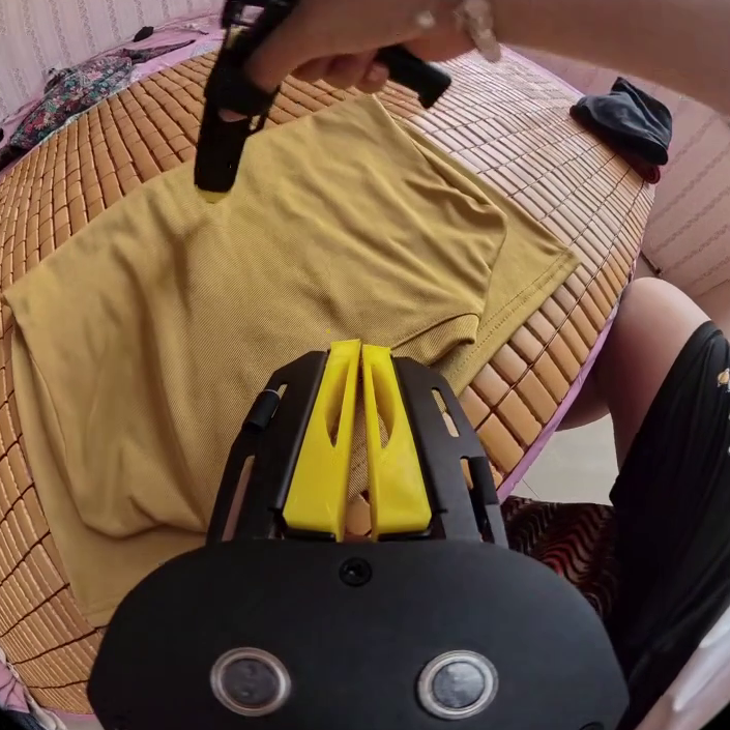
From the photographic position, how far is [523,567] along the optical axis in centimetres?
4.7

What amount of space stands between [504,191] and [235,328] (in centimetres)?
29.9

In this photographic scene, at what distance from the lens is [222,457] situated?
6.12 inches

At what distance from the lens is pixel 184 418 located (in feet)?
0.52

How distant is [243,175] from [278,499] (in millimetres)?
276

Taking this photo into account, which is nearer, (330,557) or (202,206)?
(330,557)

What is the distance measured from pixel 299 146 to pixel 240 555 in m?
0.32

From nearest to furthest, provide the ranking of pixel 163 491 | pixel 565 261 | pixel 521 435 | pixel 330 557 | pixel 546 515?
1. pixel 330 557
2. pixel 163 491
3. pixel 521 435
4. pixel 565 261
5. pixel 546 515

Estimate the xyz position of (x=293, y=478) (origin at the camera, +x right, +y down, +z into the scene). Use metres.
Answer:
(-0.018, 0.030, 0.072)

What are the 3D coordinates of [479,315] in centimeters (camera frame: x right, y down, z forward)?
(8.4, -3.5, 20.0)

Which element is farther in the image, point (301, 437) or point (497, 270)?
point (497, 270)

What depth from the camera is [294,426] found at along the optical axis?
84 mm

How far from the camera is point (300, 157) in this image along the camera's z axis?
23.4cm

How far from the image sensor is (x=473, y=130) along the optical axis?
0.966 ft

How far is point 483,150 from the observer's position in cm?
28.2

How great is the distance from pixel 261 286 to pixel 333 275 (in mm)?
52

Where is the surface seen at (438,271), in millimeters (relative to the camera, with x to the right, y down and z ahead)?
(56, -70, 208)

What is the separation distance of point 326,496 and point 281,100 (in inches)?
17.27

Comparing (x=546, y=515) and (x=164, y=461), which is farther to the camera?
(x=546, y=515)

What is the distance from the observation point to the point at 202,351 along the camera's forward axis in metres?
0.17

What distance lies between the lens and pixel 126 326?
0.17 meters

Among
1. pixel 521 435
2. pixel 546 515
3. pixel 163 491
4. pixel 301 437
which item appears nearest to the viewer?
pixel 301 437

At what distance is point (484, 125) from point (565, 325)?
315 millimetres
